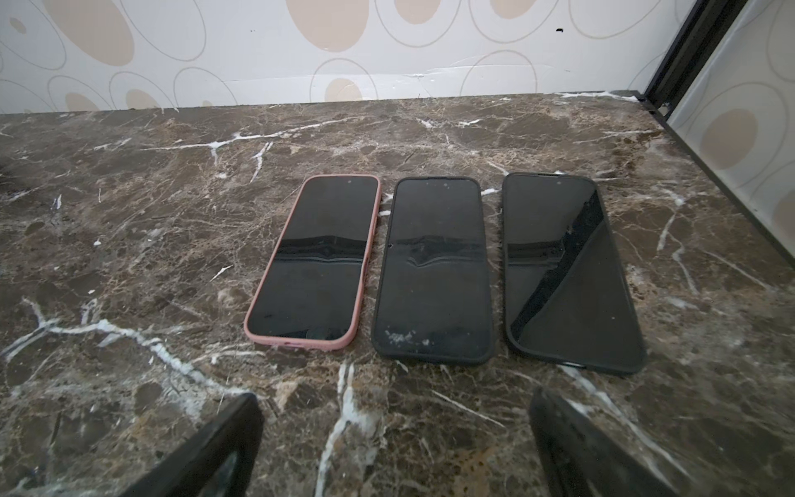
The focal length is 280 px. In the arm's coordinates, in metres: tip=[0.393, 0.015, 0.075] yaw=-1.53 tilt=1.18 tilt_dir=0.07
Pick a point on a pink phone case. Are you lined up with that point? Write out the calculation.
Pink phone case: pixel (357, 280)
Where the gripper would land if it went straight down: (404, 438)
Gap right in the image ≈ -0.029 m
Gap up in the image ≈ 0.085 m
Image right, in the arm's axes = (cos(yaw), sin(yaw)) = (cos(-1.53), sin(-1.53)) = (0.041, -0.999)
Image up, in the arm's axes = (-sin(yaw), cos(yaw)) = (0.999, 0.041)
Move = gap right * image right + gap up * image up = -0.029 * (0.041, -0.999) + 0.085 * (0.999, 0.041) = (0.084, 0.032) m
Target = tip + move = (0.393, 0.015) + (0.084, 0.032) = (0.477, 0.047) m
Length of the move = sqrt(0.084^2 + 0.032^2) = 0.090 m
Lined up (within 0.02 m)? 0.090 >= 0.02, so no
